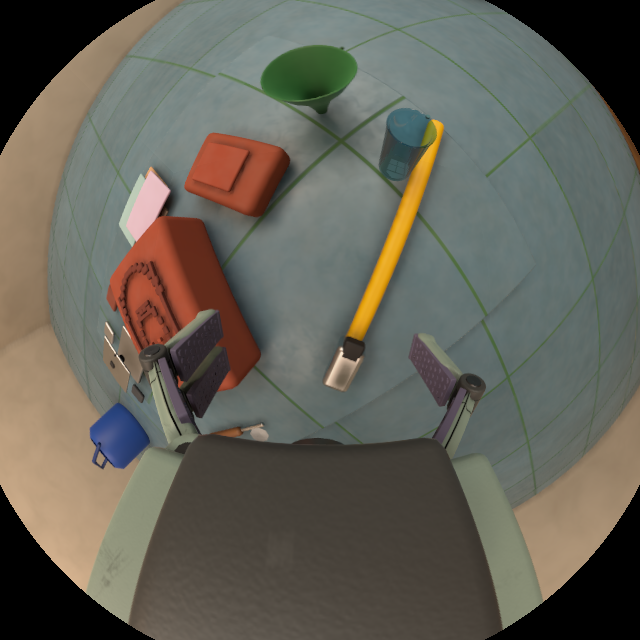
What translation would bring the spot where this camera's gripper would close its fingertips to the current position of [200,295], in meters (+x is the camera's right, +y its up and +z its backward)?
(-0.194, 0.055, -0.185)

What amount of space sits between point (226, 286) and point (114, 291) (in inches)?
11.21

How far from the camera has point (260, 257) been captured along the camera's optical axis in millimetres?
383

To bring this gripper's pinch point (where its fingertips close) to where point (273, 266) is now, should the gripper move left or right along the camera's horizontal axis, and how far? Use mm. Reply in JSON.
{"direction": "left", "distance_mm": 84}

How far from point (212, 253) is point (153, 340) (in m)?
0.210

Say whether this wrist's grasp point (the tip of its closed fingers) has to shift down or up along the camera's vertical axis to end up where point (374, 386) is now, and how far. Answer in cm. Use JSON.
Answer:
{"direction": "down", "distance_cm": 12.4}

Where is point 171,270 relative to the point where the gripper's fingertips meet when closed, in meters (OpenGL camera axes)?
(-0.233, 0.093, -0.149)

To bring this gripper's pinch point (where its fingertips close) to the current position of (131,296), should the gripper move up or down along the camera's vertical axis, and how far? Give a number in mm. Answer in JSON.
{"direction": "up", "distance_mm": 62}

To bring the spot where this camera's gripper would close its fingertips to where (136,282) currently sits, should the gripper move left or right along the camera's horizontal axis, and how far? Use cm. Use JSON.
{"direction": "left", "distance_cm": 34.6}

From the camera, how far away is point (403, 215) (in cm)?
29.0

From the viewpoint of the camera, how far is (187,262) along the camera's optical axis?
303 mm

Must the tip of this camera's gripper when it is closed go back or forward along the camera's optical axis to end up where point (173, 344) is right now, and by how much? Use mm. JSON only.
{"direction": "back", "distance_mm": 47}

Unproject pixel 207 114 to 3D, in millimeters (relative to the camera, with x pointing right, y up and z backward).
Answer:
(-258, 470, -287)

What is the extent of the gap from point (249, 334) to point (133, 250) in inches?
11.50

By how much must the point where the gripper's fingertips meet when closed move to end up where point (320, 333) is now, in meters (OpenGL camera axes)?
(0.002, -0.010, -0.279)

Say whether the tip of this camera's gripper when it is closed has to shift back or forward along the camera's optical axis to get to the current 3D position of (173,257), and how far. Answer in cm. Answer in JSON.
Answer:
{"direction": "forward", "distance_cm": 14.8}

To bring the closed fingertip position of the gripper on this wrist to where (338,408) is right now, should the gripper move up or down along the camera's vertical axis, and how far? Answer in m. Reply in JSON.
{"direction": "down", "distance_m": 0.186}

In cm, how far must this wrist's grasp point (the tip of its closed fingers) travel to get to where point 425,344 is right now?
6.5

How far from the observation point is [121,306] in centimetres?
32.1

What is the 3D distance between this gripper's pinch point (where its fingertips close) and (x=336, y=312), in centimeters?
26.4
